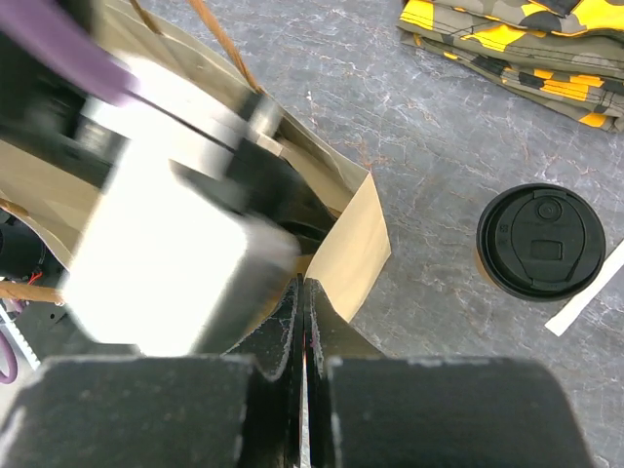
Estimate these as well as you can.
[request] Tell me which of the takeout coffee at <541, 241> and point <583, 328> sits nearer to the lens.
(A) the takeout coffee at <541, 241>
(B) point <583, 328>
[reply] A
[request] So how much further back is point <475, 225> than point <235, 333>, then?
(A) 51 centimetres
(B) 28 centimetres
[reply] B
[request] Which is the more faraway one, point <408, 322> or point <154, 337>?
(A) point <408, 322>
(B) point <154, 337>
[reply] A
[request] Distance of the takeout coffee at <541, 241> relative to point <154, 337>?
(A) 28 centimetres
(B) 48 centimetres
[reply] A
[request] Depth reading at point <178, 351>?
(A) 9 centimetres
(B) 18 centimetres
[reply] A
[request] How far away from the viewer does point <367, 331> sit?
(A) 70 centimetres
(B) 39 centimetres
[reply] B
[request] Please estimate how far point <408, 322> lies from point <235, 333>.
(A) 30 centimetres
(B) 16 centimetres
[reply] A
